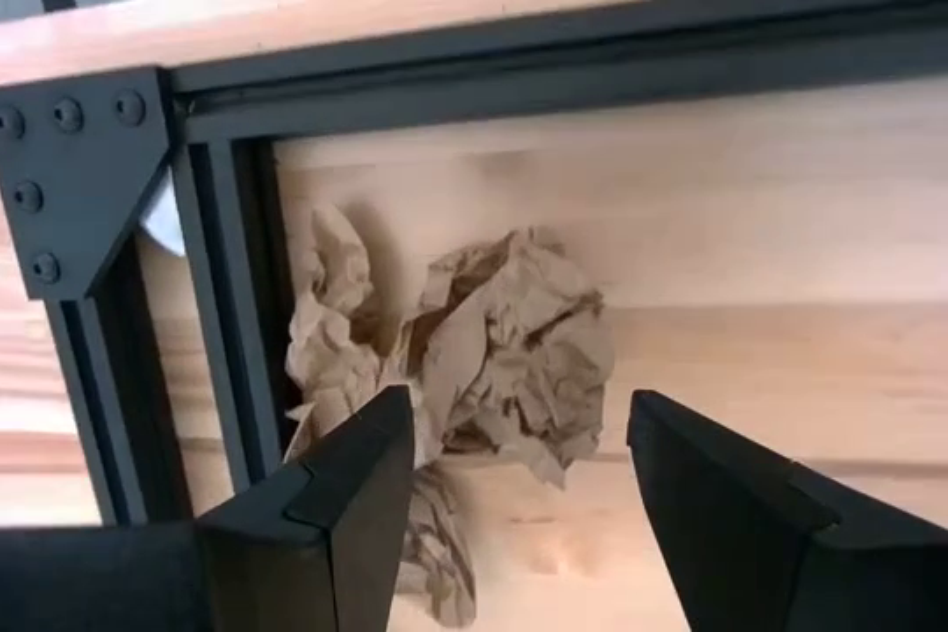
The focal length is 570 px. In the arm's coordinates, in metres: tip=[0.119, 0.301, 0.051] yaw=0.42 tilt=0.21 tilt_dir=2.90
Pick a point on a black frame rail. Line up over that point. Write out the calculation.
Black frame rail: pixel (85, 132)
Spot straight below the gripper: (540, 379)
Error right in the image ~ -0.124 m
Error up in the image ~ 0.060 m
Image right, in the arm's axes = (cos(yaw), sin(yaw)) = (cos(0.42), sin(0.42)) = (0.913, 0.408)
Image up, in the arm's axes = (-sin(yaw), cos(yaw)) = (-0.408, 0.913)
Move = error right * image right + error up * image up = -0.124 * (0.913, 0.408) + 0.060 * (-0.408, 0.913) = (-0.138, 0.004) m
New position = tip + move = (0.119, 0.301) + (-0.138, 0.004) = (-0.019, 0.305) m
Distance to move = sqrt((-0.138)**2 + 0.004**2) = 0.138 m
Lined up before moving (within 0.02 m)? 0.138 >= 0.02, so no
